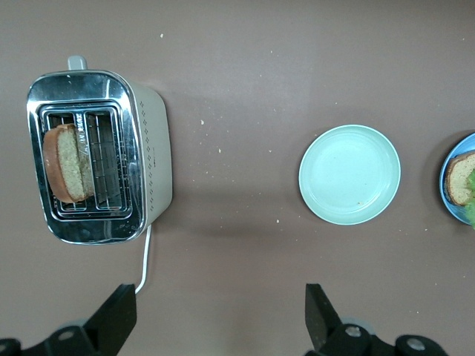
**Question:** How far should the hand move laterally to line up with the slice seen at (68, 170)? Report lengths in inches. Tell me briefly.
**Answer:** Probably 8.4 inches left.

**Question:** What planar move lines the claw up with the toaster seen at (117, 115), no forward motion? Report lengths in inches. Answer in a sentence.
**Answer:** Shift 6.2 inches left and 5.2 inches up.

**Question:** Quick check: fingertips to the toaster, along the approach axis, how far? Report lengths in inches. Tell me briefly.
**Answer:** Around 9.3 inches forward.

**Question:** Please estimate how far the slice seen at (68, 170) lies ahead of the gripper tips along its pointing axis. Report lengths in inches. Tell me briefly.
**Answer:** 8.4 inches ahead.

